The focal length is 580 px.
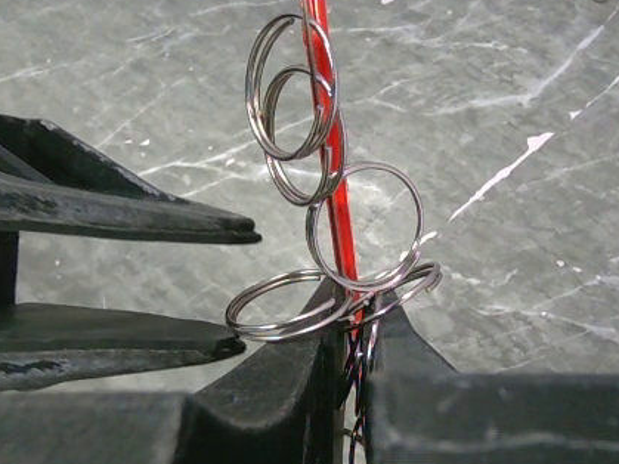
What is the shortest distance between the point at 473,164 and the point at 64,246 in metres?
0.28

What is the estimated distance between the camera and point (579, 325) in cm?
32.7

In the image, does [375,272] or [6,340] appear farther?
[375,272]

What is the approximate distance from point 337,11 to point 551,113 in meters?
0.19

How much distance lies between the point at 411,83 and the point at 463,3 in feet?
0.30

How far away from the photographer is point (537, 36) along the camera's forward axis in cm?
42.6

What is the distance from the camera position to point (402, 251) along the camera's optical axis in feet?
1.20

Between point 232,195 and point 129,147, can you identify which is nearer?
point 232,195

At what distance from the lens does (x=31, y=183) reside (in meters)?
0.11

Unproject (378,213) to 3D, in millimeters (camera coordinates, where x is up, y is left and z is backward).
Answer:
(12, -46, -381)

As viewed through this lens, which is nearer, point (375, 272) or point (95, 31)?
point (375, 272)

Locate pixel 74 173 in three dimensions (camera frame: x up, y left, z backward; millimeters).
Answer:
(15, 57, -151)

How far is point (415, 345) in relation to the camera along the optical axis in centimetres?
9.7

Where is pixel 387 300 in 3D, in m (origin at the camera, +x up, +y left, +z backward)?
(-0.015, -0.017, -0.126)

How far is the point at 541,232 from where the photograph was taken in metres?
0.36

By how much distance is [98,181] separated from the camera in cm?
14.8

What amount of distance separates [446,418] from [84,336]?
4.06 inches

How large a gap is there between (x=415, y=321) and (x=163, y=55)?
0.959 ft

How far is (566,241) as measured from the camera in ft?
1.15

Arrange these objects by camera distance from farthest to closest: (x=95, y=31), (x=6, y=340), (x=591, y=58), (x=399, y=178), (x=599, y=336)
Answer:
(x=95, y=31) → (x=591, y=58) → (x=399, y=178) → (x=599, y=336) → (x=6, y=340)

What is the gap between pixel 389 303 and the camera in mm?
123

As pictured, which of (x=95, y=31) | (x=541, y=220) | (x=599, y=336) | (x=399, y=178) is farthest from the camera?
(x=95, y=31)

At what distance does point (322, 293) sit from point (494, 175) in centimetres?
27.8
